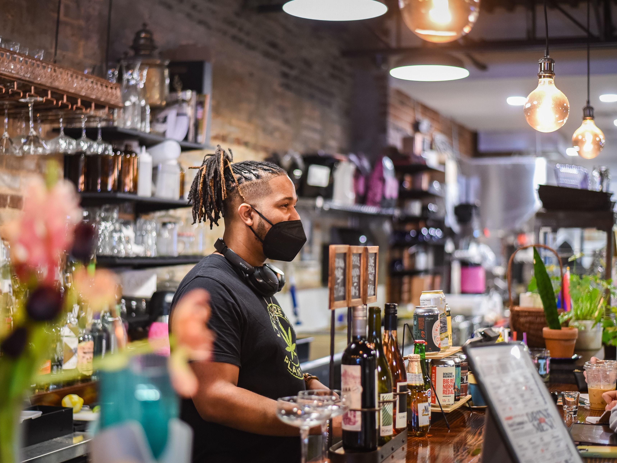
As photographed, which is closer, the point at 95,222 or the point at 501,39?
the point at 95,222

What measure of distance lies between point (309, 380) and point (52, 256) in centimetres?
132

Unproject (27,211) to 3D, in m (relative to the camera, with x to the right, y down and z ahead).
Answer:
(-0.32, -0.02, 0.77)

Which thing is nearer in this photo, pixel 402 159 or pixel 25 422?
pixel 25 422

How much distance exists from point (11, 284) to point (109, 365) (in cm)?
223

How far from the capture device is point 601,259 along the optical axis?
4594 millimetres

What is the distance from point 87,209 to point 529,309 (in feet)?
7.48

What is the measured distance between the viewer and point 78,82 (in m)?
2.87

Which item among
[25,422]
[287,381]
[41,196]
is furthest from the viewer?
[25,422]

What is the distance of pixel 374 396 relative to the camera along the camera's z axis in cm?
145

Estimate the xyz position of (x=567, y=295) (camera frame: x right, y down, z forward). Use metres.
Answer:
(1.32, 0.33, 3.52)

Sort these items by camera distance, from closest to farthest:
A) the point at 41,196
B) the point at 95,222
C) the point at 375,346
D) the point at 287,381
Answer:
the point at 41,196, the point at 375,346, the point at 287,381, the point at 95,222

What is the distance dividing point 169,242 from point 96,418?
302cm

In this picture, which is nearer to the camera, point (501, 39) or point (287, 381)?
point (287, 381)

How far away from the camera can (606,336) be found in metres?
3.21

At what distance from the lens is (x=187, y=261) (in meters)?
3.83

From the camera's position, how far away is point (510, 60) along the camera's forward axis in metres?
6.80

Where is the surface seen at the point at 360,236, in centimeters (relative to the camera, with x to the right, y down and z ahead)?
(50, 5, 667)

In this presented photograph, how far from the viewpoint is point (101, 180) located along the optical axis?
11.2 ft

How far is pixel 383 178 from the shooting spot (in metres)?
6.61

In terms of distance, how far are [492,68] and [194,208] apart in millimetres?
5512

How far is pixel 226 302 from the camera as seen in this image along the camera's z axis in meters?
1.76

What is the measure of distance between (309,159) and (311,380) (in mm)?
3819
